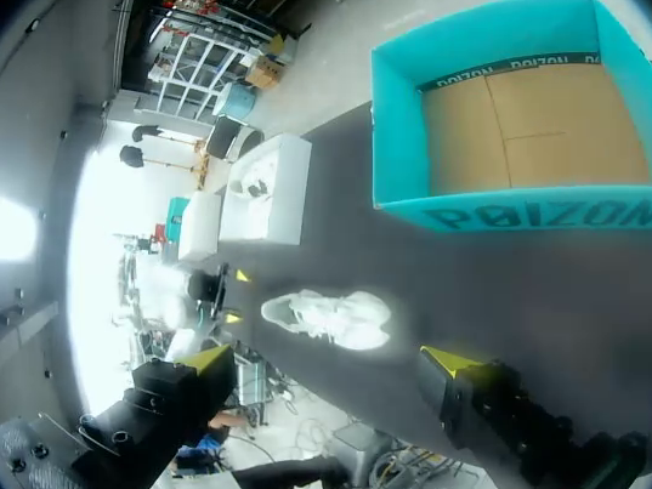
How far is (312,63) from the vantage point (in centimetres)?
230.5

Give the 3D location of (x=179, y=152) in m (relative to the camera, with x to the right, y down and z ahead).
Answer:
(-2.704, -1.728, 3.961)

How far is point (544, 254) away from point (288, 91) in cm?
302.3

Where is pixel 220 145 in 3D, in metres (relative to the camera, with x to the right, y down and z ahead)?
(-0.751, -0.715, 1.623)

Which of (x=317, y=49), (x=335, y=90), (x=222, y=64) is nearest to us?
(x=335, y=90)

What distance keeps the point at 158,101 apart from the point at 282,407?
208.02 inches

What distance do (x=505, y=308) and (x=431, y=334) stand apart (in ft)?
0.422

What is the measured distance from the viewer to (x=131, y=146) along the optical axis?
3.284 metres

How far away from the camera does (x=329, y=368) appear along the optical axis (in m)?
0.529

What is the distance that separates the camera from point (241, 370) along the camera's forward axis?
189.5cm

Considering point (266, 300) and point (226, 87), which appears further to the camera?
point (226, 87)

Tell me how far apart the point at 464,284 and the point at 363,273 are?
20.3 cm

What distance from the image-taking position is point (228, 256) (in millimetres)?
1056

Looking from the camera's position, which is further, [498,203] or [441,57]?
[441,57]

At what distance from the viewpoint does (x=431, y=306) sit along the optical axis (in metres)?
0.377

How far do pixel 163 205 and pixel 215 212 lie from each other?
11.287 ft

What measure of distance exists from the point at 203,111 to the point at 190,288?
4967 millimetres

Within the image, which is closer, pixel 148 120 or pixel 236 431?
pixel 236 431

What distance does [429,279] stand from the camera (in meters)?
0.388

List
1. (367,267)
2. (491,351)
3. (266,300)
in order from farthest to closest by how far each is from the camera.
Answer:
(266,300) > (367,267) > (491,351)

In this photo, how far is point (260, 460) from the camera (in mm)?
2197

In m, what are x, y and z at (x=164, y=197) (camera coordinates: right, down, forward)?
(-2.814, -0.855, 3.792)

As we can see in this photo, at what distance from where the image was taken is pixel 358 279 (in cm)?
50.1
